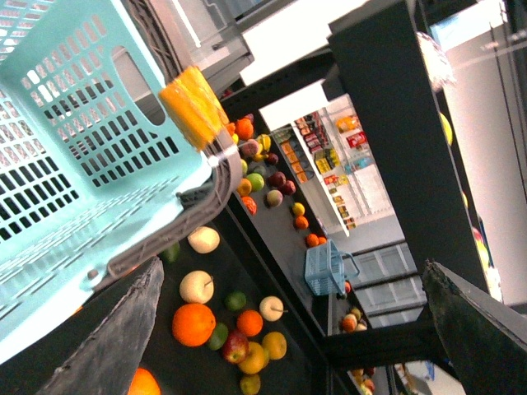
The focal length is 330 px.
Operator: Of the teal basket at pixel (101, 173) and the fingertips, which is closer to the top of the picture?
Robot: The teal basket at pixel (101, 173).
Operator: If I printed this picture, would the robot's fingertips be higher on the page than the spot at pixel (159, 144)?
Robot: No.
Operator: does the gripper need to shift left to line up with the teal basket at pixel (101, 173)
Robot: Yes.
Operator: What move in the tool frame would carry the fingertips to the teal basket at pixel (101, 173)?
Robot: Left by 0.237 m; down by 0.128 m; forward by 0.343 m.
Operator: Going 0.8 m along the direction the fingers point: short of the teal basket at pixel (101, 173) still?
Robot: No.
